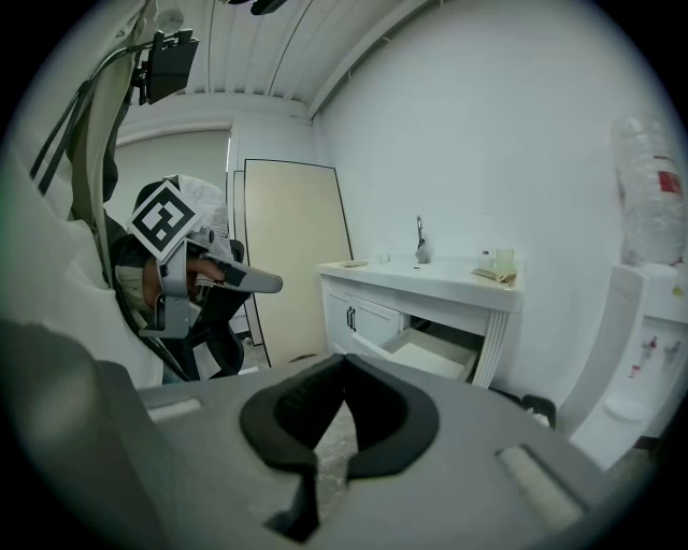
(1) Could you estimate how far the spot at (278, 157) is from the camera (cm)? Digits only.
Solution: 159.9
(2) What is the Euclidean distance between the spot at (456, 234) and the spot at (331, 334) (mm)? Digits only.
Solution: 959
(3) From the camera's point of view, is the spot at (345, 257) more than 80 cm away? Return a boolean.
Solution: true
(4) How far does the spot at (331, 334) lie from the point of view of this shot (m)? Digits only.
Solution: 1.059
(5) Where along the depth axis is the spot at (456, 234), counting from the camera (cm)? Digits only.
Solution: 72.6
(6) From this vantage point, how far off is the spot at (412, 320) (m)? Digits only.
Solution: 0.584
